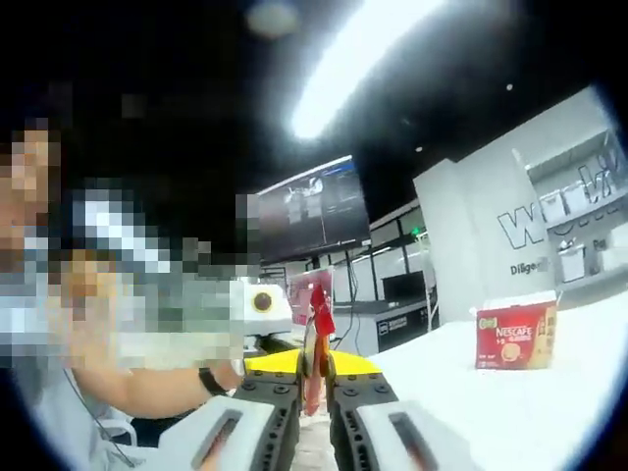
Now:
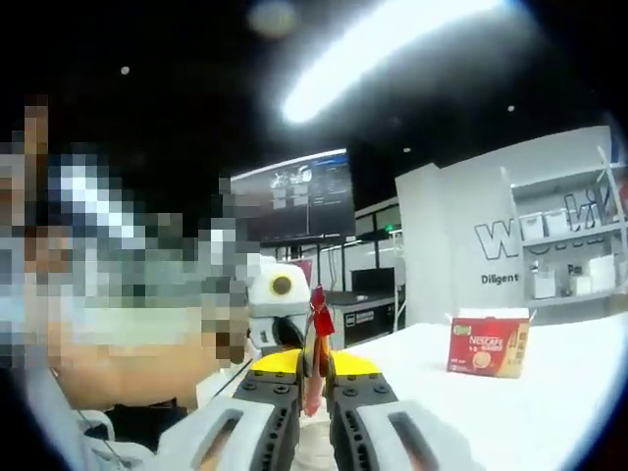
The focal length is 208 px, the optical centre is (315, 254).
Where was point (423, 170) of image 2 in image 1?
[439, 167]
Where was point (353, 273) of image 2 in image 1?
[384, 281]
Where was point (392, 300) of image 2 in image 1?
[423, 304]
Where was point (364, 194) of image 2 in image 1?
[384, 200]
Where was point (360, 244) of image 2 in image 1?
[388, 251]
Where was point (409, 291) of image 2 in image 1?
[440, 293]
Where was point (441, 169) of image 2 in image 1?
[456, 163]
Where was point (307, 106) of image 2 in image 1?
[314, 119]
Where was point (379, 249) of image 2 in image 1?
[407, 254]
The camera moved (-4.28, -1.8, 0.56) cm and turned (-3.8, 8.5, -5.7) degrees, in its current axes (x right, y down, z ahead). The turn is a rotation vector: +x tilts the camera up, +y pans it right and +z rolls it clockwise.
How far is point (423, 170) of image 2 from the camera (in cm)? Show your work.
In image 1: (439, 167)
Lens distortion: too large to triangulate
Depth ≈ 249.3 cm
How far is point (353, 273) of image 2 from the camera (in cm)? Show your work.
In image 1: (384, 281)
Lens distortion: small
With the camera's turn undone = (384, 281) rotated by (3.8, -8.5, 5.7) degrees = (349, 271)
Parallax in x = 349 - 353 = -4 px, too small to triangulate
Depth ≈ 424.3 cm
